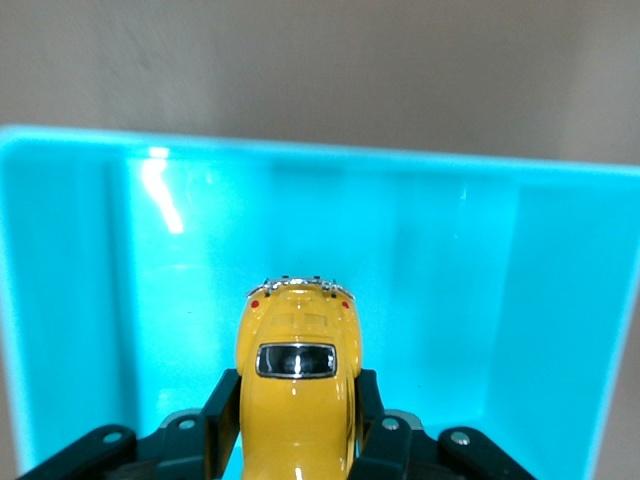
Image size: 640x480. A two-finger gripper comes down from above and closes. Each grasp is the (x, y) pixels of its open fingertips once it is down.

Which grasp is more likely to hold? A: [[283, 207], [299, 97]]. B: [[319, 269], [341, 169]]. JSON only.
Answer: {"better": "A", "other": "finger_hits_object"}

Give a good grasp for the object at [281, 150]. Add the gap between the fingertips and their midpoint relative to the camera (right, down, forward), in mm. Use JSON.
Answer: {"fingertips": [[286, 180], [287, 123]], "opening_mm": 27, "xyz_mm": [-18, -45, 189]}

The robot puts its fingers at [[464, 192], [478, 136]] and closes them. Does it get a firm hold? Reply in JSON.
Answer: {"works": true}

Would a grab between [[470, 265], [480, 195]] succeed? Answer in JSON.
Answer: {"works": false, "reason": "misses"}

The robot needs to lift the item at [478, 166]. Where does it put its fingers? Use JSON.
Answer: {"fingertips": [[466, 191], [471, 140]]}

